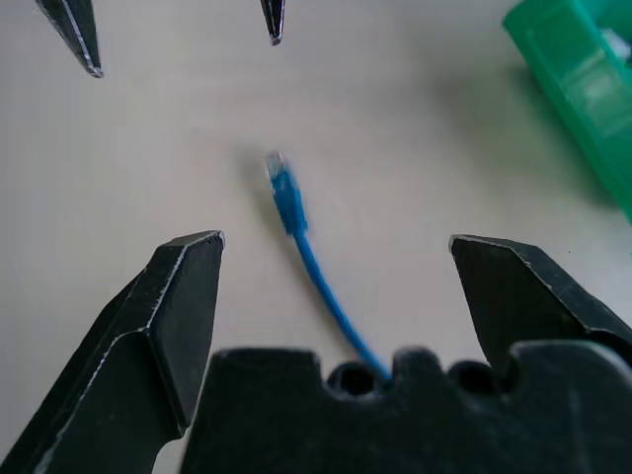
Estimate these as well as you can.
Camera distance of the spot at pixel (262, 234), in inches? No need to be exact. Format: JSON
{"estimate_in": 7}
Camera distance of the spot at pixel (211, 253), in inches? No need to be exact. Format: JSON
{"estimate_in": 4}
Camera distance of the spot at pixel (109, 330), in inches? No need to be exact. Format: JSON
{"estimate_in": 2}
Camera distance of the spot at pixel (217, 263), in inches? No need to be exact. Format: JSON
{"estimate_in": 5}
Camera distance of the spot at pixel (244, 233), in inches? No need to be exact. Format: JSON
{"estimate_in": 7}
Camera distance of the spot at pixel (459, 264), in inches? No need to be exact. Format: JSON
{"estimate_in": 4}
